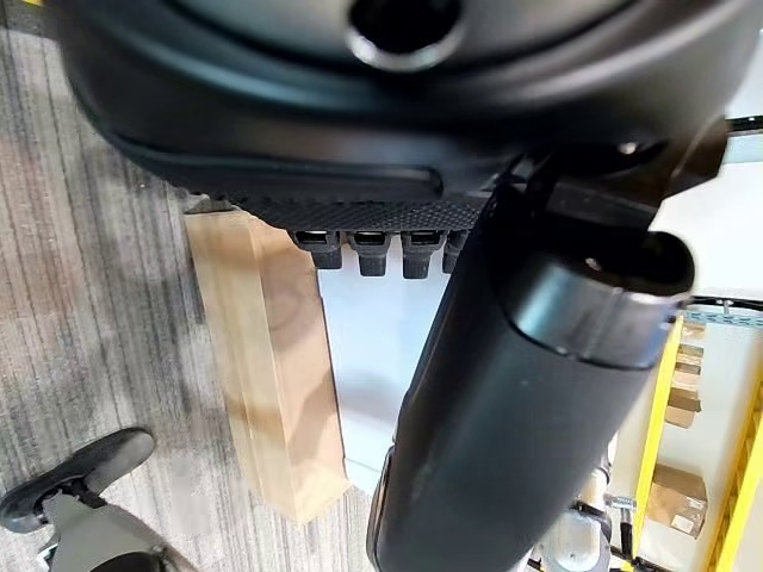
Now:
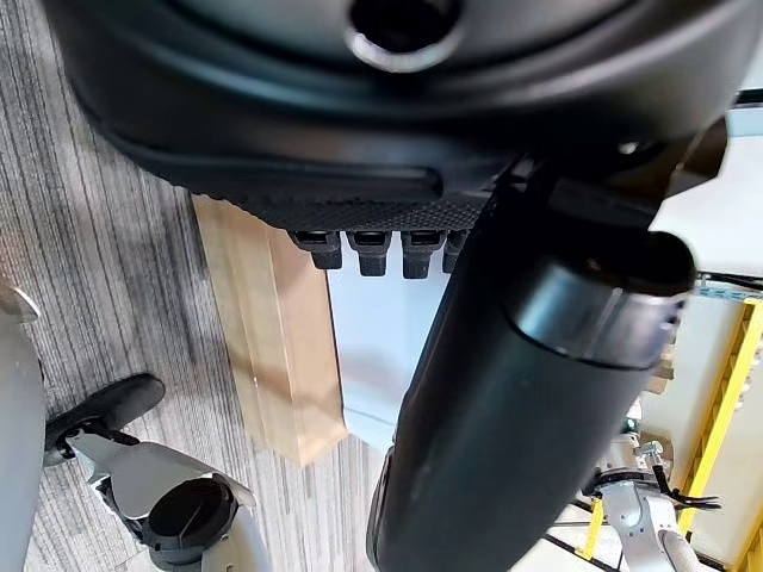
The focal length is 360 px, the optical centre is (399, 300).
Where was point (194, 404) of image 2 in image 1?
[188, 457]
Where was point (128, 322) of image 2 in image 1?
[118, 372]
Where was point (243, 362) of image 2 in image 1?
[239, 411]
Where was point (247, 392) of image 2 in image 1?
[243, 441]
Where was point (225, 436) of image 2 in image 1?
[221, 491]
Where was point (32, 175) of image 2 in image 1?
[23, 227]
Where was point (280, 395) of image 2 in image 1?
[275, 441]
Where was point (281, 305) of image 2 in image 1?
[276, 351]
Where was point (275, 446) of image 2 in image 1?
[273, 502]
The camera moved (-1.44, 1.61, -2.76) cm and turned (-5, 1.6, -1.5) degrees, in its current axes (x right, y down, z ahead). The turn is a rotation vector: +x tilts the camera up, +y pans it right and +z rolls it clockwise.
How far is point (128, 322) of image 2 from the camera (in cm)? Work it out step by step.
Match in image 1: (118, 372)
Lens distortion: small
Corrected for the turn = (118, 372) rotated by (5, -1.6, 1.5) degrees = (104, 334)
Parallax in x = 104 - 128 = -24 px
Pixels from centre = 104 - 399 = -295 px
Depth = (focal length * move right - pixels from centre * move ahead) / parallax = (360 * (-1.44) - (-295) * (-2.76)) / (-24) = (-518.4 - 814.2) / (-24) = -1332.6 / (-24) = 55.5 cm
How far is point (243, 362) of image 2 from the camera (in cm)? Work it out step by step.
Match in image 1: (239, 411)
Lens distortion: small
Corrected for the turn = (239, 411) rotated by (5, -1.6, 1.5) degrees = (228, 374)
Parallax in x = 228 - 243 = -15 px
Pixels from centre = 228 - 399 = -171 px
Depth = (focal length * move right - pixels from centre * move ahead) / parallax = (360 * (-1.44) - (-171) * (-2.76)) / (-15) = (-518.4 - 471.96) / (-15) = -990.36 / (-15) = 66.0 cm
